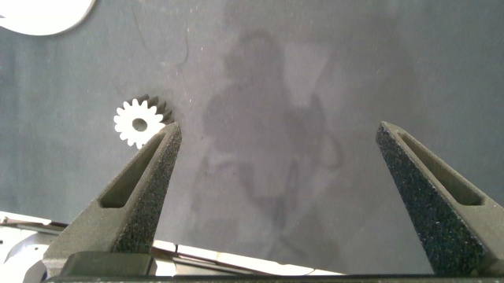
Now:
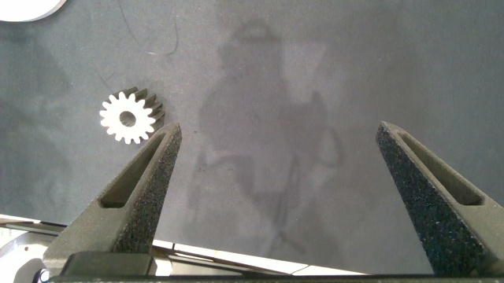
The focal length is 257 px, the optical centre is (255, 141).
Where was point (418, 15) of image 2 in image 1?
[413, 30]
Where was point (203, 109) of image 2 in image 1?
[210, 116]
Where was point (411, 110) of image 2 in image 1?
[408, 119]
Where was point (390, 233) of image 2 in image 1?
[389, 237]
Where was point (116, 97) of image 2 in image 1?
[130, 104]
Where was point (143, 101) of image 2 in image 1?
[155, 107]
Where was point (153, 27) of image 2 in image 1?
[166, 39]
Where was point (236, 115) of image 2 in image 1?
[241, 122]
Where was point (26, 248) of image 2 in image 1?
[36, 249]
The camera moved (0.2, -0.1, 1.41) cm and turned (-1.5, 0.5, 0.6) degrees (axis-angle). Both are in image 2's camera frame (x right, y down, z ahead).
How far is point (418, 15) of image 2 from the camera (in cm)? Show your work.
Match in image 1: (413, 30)
Lens distortion: small
With the camera's turn undone = (413, 30) rotated by (1.5, -0.5, -0.6) degrees = (411, 21)
Shift in x = 411 - 418 = -7 px, too small to triangulate
Depth ≈ 23.6 cm
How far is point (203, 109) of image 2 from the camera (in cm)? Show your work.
Match in image 1: (210, 116)
Lens distortion: small
With the camera's turn undone = (210, 116) rotated by (1.5, -0.5, -0.6) degrees = (207, 110)
Shift in x = 207 - 203 = 4 px, too small to triangulate
Depth ≈ 26.5 cm
